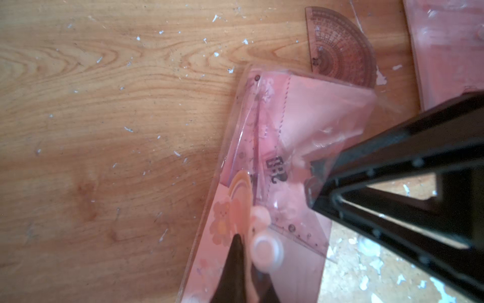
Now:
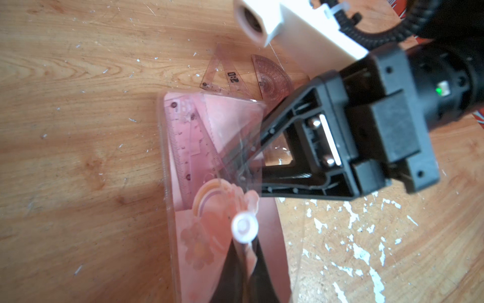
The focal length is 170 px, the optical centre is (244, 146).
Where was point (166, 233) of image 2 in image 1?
[161, 284]
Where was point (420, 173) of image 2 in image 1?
moved
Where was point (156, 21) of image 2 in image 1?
out of view
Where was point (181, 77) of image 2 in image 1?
[193, 60]
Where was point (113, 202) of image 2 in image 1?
[105, 238]
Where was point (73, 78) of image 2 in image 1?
[65, 73]
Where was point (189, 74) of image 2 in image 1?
[205, 54]
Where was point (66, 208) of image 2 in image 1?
[59, 239]
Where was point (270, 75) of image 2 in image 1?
[334, 43]
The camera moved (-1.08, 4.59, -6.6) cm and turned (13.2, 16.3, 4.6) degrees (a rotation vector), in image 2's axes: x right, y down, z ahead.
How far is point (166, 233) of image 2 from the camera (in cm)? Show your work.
Match in image 1: (161, 284)
Lens distortion: small, but non-square pixels can throw off triangulation
Depth ≈ 13.7 cm
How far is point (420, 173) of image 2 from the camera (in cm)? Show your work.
Match in image 1: it moved, so can't triangulate
Depth ≈ 8.3 cm
